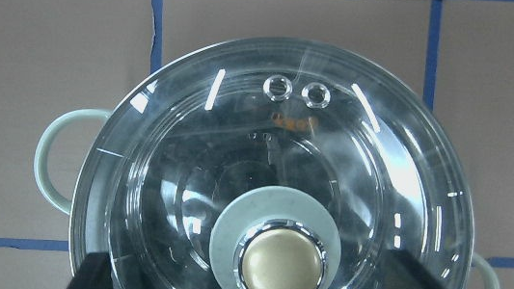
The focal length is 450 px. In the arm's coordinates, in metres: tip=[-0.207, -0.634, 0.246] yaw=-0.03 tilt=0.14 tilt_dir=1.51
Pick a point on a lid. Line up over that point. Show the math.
Lid: pixel (228, 248)
Going straight down, the gripper lands at: (239, 223)
Offset right in the picture ≈ -0.006 m
Offset up in the picture ≈ -0.014 m
Picture right, in the arm's axes = (cos(yaw), sin(yaw)) = (cos(-0.03), sin(-0.03)) = (1.000, -0.030)
Picture up, in the arm's axes = (-sin(yaw), cos(yaw)) = (0.030, 1.000)
Move = offset right * picture right + offset up * picture up = -0.006 * (1.000, -0.030) + (-0.014) * (0.030, 1.000) = (-0.006, -0.014) m
Target = tip + move = (-0.207, -0.634) + (-0.006, -0.014) = (-0.213, -0.648) m
Length of the move = sqrt((-0.006)^2 + (-0.014)^2) = 0.015 m
Lined up before the move (within 0.02 m)? 0.015 < 0.02, so yes
